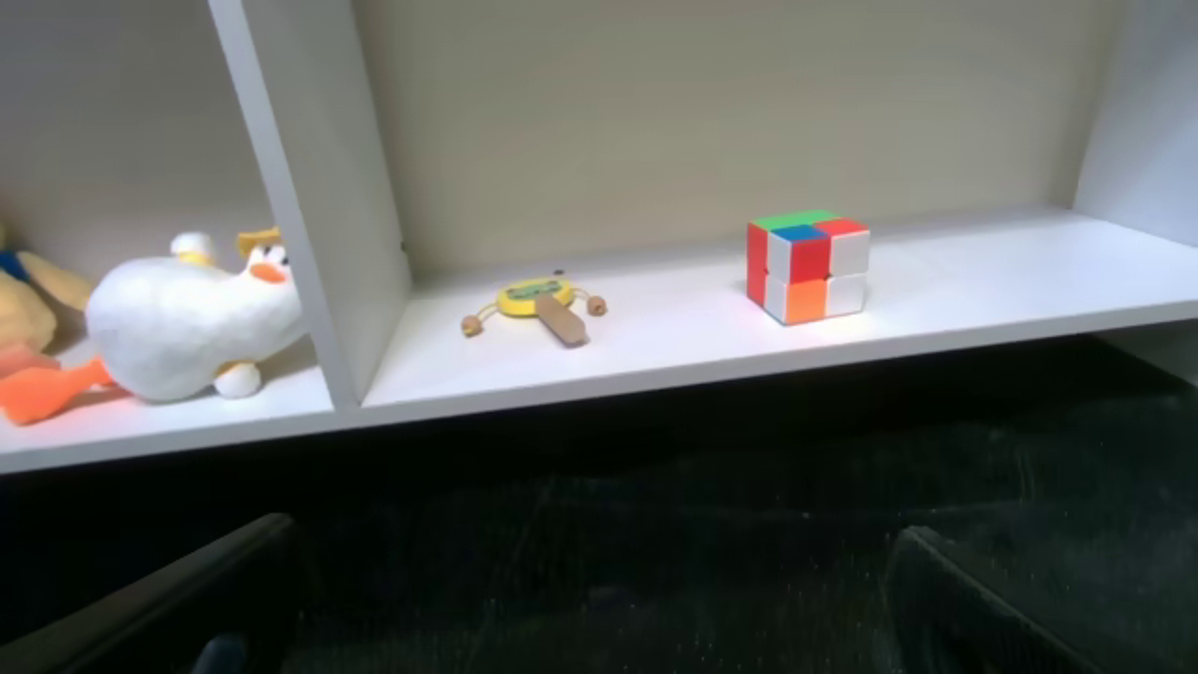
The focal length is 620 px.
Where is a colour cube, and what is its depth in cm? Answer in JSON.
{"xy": [809, 246], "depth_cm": 32.9}
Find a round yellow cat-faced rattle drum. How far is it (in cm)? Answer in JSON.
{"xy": [538, 298], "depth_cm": 40.6}
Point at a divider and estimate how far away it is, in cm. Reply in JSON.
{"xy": [289, 38], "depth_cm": 29.0}
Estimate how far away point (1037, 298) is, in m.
0.361
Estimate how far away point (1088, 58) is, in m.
0.482
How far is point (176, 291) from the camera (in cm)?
32.0
